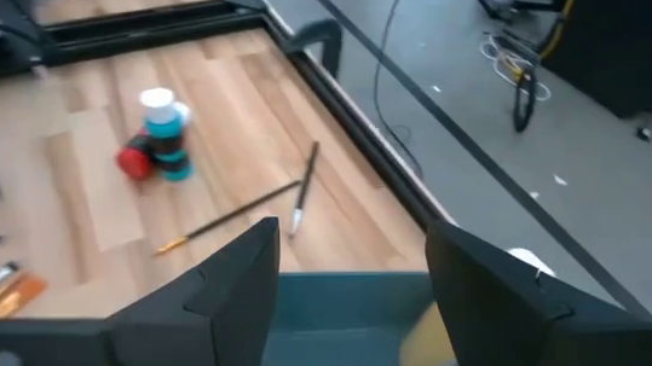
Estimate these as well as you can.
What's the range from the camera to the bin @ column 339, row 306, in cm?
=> ~31 centimeters
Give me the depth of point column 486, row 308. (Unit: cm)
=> ~7 centimeters
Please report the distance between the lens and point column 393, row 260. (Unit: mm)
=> ~380 millimeters
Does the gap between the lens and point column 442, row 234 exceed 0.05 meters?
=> yes
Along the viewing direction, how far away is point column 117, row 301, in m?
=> ~0.33 meters
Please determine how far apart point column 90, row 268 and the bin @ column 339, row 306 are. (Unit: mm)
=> ~224 millimeters
